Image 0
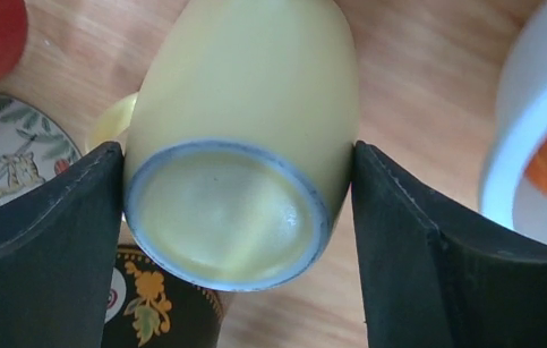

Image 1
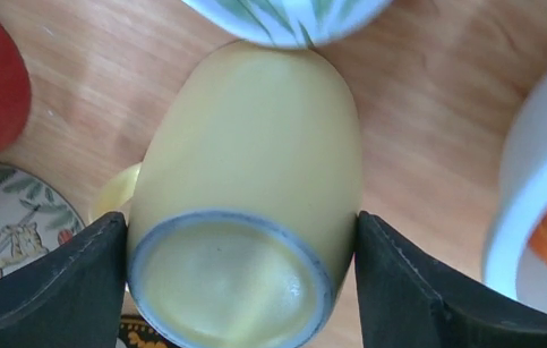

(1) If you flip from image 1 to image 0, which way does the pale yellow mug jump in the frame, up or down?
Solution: Up
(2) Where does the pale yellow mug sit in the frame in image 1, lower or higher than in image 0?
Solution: Lower
